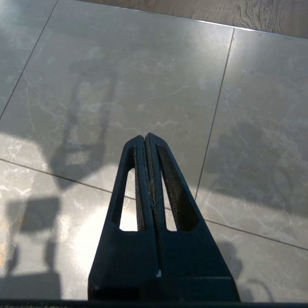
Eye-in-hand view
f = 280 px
Note to self: check how much farther the spot at (209, 46) is from the camera than the spot at (91, 195). Round it.
approximately 0.15 metres
Estimate how far from the lens the veined grey floor tiles @ (105, 86) is. Round it.
approximately 0.79 metres
Please determine whether the spot at (39, 243) is closer to the camera than the spot at (23, 67).
yes
Estimate the distance that separates the veined grey floor tiles @ (105, 86) and the spot at (158, 17). Round it.
approximately 0.29 metres
Say which is nearer to the lens: the spot at (295, 284) or the spot at (158, 17).
the spot at (295, 284)
Compute the depth of the spot at (53, 155) in camera coordinates. Round it.
approximately 0.72 metres
